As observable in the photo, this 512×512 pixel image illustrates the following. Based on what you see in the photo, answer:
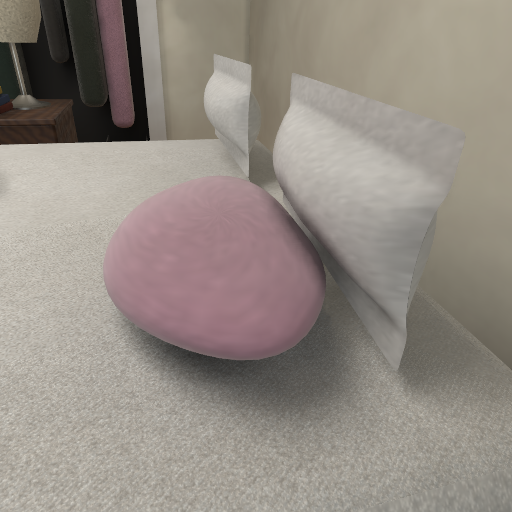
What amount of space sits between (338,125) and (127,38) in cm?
283.6

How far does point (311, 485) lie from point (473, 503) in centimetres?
16.6

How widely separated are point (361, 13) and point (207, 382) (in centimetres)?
153.4

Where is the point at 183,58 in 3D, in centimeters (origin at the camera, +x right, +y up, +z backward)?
(-54.6, 148.7, -294.2)

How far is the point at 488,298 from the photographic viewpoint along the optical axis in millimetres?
1031

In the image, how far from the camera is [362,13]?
1.471m

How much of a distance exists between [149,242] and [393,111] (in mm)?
336

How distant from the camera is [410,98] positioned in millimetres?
1254

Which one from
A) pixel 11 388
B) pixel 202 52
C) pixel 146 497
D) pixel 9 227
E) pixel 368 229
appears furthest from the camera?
pixel 202 52

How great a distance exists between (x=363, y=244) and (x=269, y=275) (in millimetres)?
113

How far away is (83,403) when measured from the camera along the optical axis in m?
0.448

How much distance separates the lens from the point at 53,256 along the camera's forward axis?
0.732 m

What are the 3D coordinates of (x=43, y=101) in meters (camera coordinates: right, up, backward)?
(-1.043, 0.759, -1.919)

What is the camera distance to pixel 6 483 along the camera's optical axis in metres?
0.367

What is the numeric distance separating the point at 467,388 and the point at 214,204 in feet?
1.378

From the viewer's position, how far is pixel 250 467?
15.28 inches

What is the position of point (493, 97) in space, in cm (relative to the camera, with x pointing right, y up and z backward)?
(58.1, 38.8, -95.6)

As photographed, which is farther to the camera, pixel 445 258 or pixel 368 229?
pixel 445 258

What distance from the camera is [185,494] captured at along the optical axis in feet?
1.193

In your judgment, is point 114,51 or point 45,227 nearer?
point 45,227

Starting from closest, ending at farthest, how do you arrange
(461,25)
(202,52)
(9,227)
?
1. (9,227)
2. (461,25)
3. (202,52)

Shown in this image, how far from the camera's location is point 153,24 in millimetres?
2748

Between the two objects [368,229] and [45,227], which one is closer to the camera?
[368,229]
